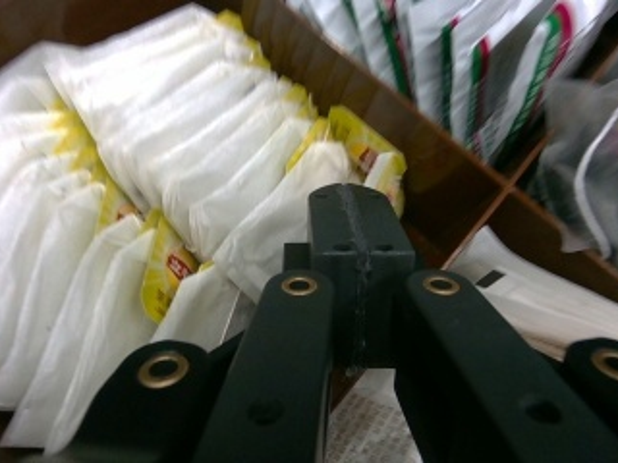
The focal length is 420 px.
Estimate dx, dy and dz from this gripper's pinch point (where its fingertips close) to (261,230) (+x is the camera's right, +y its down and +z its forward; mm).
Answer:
(-24, -8, 5)

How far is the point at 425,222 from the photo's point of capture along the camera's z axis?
0.141 meters

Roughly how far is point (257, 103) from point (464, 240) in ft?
0.238

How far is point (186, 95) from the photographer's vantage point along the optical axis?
0.404 feet

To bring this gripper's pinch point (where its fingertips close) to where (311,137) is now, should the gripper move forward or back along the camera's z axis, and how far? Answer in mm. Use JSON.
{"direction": "forward", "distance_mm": 19}

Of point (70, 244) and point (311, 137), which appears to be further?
point (311, 137)

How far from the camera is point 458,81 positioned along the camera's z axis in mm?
121

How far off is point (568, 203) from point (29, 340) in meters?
0.133

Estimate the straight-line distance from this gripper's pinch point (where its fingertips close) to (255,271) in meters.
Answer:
0.026

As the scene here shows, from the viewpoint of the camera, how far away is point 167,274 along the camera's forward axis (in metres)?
0.113

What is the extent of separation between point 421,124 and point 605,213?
0.051 metres

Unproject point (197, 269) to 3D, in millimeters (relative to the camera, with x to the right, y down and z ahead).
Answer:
(-31, 11, 118)

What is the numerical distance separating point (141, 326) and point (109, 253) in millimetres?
21

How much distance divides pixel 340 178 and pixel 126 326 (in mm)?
75

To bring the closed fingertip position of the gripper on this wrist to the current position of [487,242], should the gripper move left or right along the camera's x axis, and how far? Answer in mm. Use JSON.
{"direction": "right", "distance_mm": 33}

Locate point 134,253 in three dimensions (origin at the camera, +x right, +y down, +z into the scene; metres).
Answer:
(-0.046, 0.006, 0.111)

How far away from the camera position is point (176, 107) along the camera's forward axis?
12.1 centimetres

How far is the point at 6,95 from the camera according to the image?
0.114 m

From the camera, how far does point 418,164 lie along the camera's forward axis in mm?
128

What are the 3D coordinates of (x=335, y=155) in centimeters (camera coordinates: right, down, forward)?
(0.8, -2.4, 13.3)

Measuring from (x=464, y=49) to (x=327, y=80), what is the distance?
0.042 meters

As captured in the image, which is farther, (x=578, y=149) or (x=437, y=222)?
(x=437, y=222)

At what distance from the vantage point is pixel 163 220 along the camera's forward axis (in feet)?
0.388

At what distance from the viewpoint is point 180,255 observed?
0.383 ft
